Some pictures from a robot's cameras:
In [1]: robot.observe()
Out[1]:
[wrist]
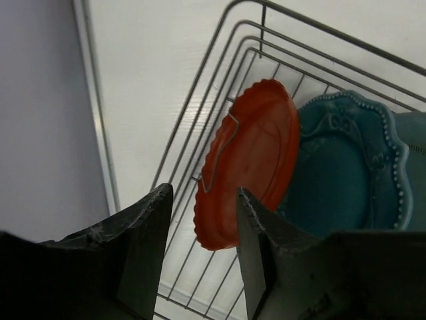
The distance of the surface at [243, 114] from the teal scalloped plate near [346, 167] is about 5 inches.
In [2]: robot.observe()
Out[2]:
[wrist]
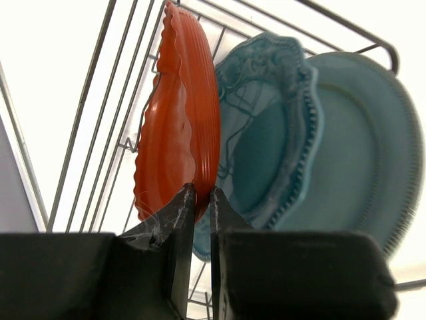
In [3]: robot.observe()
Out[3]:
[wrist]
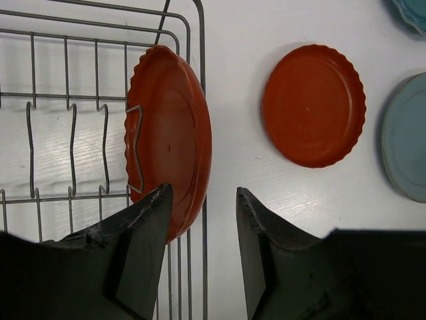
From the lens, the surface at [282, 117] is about 15 inches away.
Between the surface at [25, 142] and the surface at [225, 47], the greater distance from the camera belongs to the surface at [225, 47].
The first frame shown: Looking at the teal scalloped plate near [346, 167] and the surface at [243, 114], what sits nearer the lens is the teal scalloped plate near [346, 167].
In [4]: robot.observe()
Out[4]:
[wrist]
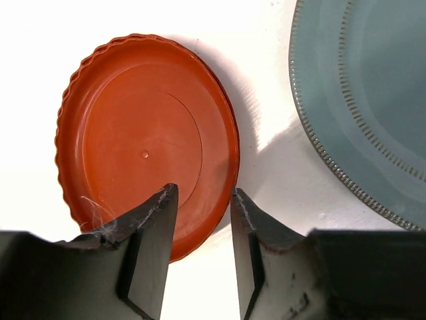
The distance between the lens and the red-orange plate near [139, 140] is 9 inches.
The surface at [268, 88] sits 7 inches from the camera.
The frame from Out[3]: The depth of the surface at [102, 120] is 12 inches.
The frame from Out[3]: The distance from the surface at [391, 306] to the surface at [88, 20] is 14 inches.
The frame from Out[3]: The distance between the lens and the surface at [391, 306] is 1 inch.
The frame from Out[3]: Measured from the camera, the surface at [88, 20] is 11 inches away.
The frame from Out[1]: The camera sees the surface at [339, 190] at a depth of 8 inches.
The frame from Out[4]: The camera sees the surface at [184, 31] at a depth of 8 inches.
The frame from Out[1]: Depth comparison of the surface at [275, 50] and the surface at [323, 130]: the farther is the surface at [275, 50].
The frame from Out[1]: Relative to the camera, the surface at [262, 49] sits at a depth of 12 inches.
